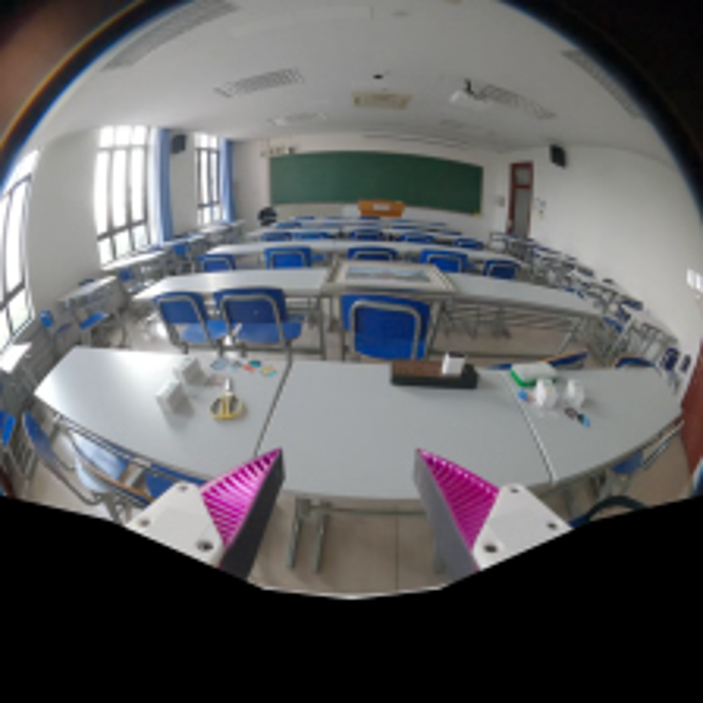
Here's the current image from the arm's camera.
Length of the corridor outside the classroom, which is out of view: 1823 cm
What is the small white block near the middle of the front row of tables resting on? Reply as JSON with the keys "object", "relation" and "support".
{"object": "small white block", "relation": "on", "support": "dark brown box"}

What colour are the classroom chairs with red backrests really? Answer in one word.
Blue

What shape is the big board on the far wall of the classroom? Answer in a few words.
A wide rectangle

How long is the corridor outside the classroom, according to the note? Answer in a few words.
1823 cm

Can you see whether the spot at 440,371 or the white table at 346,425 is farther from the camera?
the spot at 440,371

